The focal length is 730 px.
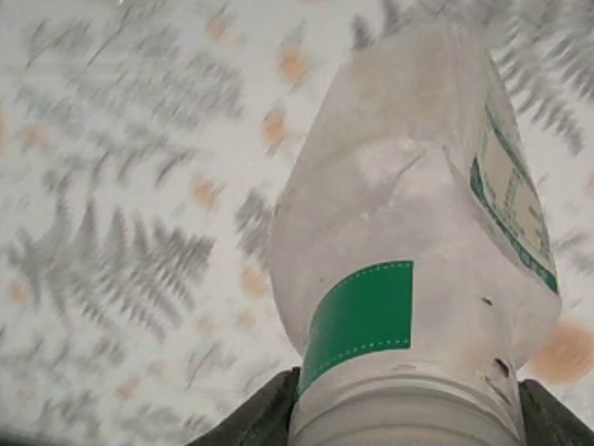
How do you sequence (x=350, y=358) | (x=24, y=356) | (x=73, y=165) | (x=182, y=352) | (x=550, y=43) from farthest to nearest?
(x=24, y=356) → (x=182, y=352) → (x=73, y=165) → (x=550, y=43) → (x=350, y=358)

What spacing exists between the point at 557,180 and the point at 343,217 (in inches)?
8.46

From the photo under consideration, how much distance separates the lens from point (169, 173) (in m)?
0.43

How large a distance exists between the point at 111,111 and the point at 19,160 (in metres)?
0.08

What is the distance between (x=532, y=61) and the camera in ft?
1.04

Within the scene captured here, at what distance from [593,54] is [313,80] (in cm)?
13.3

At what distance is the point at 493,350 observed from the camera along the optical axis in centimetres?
12.1

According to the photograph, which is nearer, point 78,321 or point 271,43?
point 271,43

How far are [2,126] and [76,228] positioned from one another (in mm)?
70

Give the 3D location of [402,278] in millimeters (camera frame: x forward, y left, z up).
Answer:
(131, -19, -10)

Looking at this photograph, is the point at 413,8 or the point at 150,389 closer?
the point at 413,8

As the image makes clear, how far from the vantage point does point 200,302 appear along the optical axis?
0.46m

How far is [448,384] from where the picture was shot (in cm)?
10.7

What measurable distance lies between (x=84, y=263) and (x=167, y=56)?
158 millimetres

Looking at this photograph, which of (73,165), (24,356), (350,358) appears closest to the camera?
(350,358)

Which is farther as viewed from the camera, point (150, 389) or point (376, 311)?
point (150, 389)

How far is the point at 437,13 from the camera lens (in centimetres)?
32.7

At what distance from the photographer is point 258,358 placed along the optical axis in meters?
0.46

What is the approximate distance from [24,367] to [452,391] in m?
0.51

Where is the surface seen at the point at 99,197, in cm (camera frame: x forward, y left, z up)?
(45.6, 11.5, 1.4)

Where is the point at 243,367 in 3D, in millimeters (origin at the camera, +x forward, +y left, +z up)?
(466, 33, -92)

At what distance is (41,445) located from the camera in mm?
591

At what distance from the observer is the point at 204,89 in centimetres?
39.4
